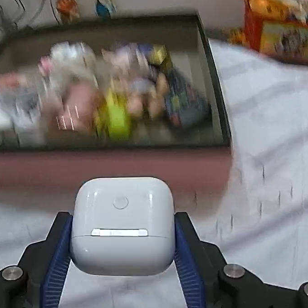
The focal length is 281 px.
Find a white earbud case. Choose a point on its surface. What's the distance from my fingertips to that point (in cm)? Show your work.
Where the fingertips would meet: pixel (122, 227), depth ≈ 12.9 cm
White earbud case: pixel (121, 225), depth ≈ 10.4 cm
Ahead = object depth - fingertip depth = 10.4 - 12.9 = -2.5 cm
Right of the fingertips ≈ -0.1 cm
Down from the fingertips ≈ -0.8 cm
Total distance = √(ahead² + right² + down²) = √((-2.5)² + (-0.1)² + (-0.8)²) = 2.6 cm
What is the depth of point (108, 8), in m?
0.99
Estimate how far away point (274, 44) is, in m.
0.83
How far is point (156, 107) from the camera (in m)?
0.25
